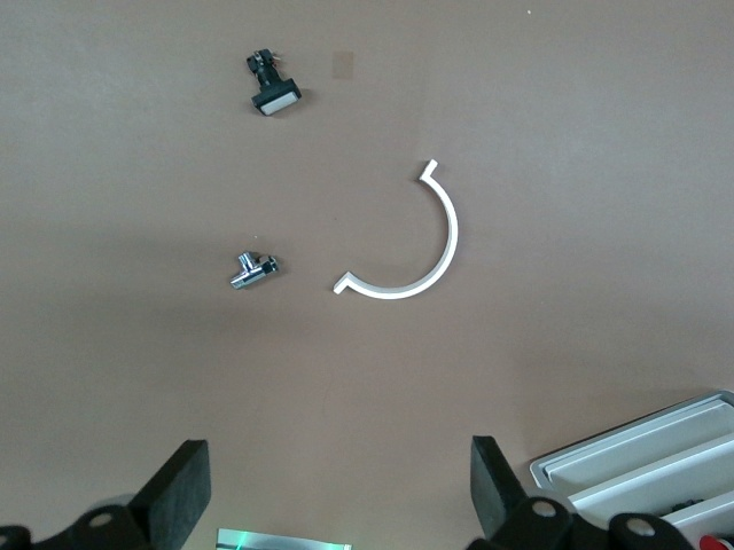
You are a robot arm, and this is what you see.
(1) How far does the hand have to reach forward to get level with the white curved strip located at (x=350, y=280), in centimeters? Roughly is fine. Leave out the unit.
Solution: 38
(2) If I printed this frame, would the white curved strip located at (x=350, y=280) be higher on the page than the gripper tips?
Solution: yes
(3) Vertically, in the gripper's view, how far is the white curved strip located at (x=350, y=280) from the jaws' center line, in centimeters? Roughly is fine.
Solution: up 3
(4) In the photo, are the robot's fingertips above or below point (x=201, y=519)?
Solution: above
